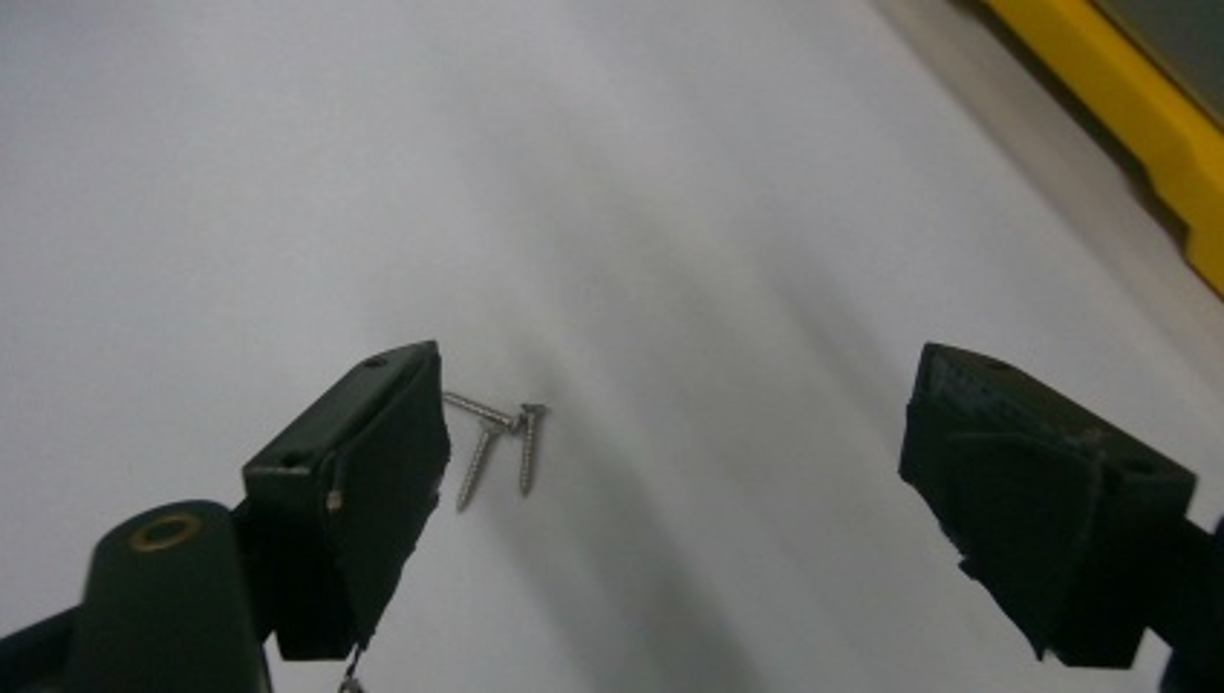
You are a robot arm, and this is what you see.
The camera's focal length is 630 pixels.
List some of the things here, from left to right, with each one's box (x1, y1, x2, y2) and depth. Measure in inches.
- silver metal screw: [456, 419, 508, 511]; 6.8 in
- silver metal screw: [520, 404, 546, 497]; 6.8 in
- yellow plastic case: [984, 0, 1224, 295]; 7.6 in

